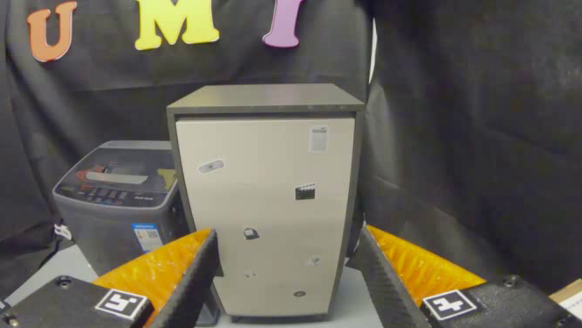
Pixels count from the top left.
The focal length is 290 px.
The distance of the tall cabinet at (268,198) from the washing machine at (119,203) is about 13.7 inches.
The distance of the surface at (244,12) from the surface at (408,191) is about 39.4 inches.
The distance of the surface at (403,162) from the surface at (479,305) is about 38.2 inches.
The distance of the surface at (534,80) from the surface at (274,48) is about 38.2 inches.
